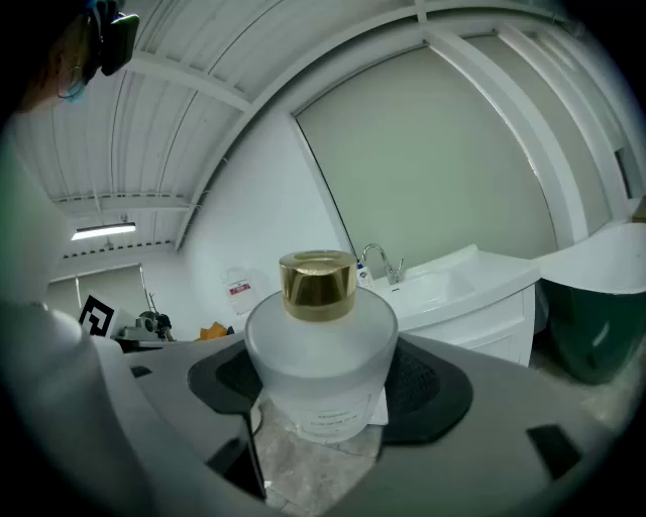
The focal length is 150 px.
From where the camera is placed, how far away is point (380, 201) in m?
1.023

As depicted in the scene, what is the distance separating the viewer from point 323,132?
1172 millimetres

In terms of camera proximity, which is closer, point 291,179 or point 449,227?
point 449,227

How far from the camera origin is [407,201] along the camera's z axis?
0.932 meters

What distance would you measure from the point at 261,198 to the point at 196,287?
2.819m

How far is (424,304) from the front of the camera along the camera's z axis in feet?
2.110

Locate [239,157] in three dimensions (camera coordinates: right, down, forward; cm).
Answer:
(-104.0, -124.6, 155.4)

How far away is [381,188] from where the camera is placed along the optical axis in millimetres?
1009

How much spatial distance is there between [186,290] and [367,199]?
13.901 ft

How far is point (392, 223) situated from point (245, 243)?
4.808 feet

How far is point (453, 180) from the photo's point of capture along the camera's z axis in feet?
2.492

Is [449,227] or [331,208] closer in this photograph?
[449,227]

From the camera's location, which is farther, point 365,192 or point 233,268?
point 233,268

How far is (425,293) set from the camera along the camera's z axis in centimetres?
67.2

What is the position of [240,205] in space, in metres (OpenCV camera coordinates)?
(-0.951, -0.596, 1.579)

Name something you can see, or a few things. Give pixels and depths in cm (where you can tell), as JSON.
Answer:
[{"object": "frosted white bottle", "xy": [320, 338]}, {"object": "counter", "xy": [458, 276], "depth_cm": 56.9}]

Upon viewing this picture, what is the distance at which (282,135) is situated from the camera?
1.206 metres

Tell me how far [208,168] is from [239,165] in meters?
0.571
